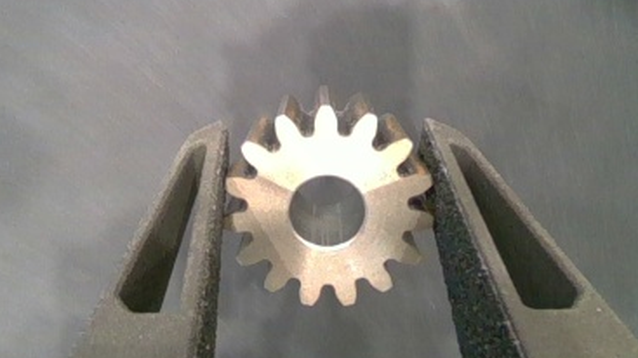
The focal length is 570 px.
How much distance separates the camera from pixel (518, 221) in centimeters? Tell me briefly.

Depth: 9.4 centimetres.

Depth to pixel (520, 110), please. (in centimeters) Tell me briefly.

Roughly 17.9 centimetres from the viewpoint.

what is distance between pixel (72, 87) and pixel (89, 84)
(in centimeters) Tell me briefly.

0.6 centimetres or so.

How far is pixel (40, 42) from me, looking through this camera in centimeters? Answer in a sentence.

It's about 17.9 centimetres away.

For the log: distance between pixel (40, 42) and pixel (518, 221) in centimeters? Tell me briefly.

Somewhere around 16.0 centimetres.

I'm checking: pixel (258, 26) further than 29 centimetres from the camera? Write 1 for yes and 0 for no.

0

